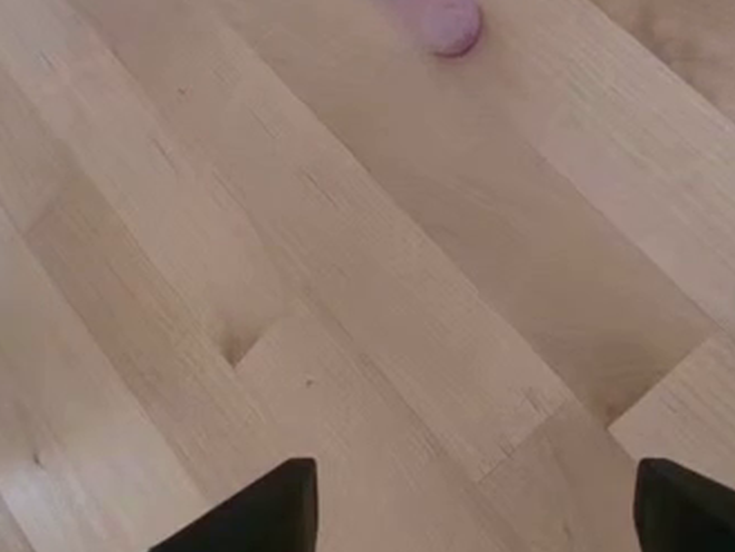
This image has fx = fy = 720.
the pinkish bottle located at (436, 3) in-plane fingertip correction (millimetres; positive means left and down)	+5, -81
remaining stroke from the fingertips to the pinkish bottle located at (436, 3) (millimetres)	152
